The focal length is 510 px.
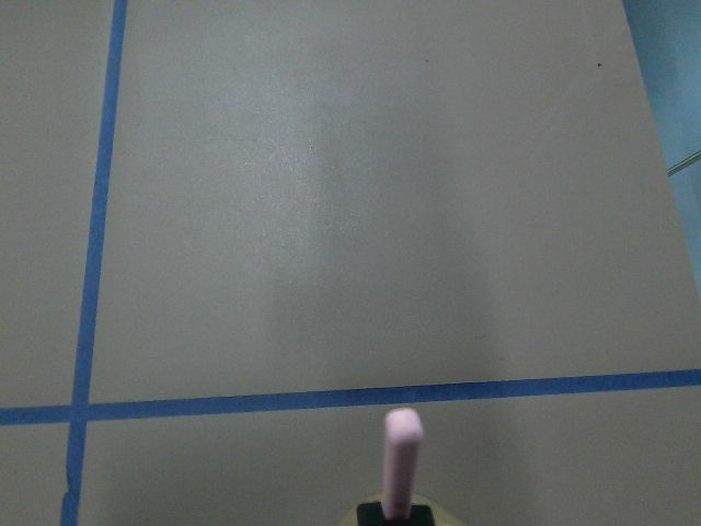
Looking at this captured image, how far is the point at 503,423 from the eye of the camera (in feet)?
1.028

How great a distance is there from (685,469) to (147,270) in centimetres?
36.1

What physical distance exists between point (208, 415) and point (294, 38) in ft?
0.915

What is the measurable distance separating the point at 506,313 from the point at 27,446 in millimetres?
306

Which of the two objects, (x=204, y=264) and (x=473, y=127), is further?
(x=473, y=127)

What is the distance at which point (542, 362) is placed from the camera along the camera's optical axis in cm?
32.5

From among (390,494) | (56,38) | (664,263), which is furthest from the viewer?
(56,38)

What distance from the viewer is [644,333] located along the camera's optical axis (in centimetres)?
33.2

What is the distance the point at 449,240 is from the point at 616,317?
12.0cm

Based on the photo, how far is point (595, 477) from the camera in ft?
1.005

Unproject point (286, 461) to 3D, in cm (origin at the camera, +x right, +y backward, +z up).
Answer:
(-3.9, -30.3, -12.0)

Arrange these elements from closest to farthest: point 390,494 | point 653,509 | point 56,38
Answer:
point 390,494, point 653,509, point 56,38

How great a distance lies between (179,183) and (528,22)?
0.296 meters

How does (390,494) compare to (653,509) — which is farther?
(653,509)

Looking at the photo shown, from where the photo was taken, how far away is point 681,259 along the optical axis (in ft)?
1.142

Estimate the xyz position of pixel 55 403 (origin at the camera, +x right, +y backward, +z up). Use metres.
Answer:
(-0.180, -0.307, -0.087)

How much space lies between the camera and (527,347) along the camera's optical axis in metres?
0.327

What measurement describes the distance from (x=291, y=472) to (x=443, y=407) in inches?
3.93

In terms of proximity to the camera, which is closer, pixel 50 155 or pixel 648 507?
pixel 648 507

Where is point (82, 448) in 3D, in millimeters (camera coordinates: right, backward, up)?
(-160, -301, -112)

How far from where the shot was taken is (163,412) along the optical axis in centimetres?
30.8

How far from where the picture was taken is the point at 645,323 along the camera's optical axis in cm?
33.4

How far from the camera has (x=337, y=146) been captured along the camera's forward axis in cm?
36.3
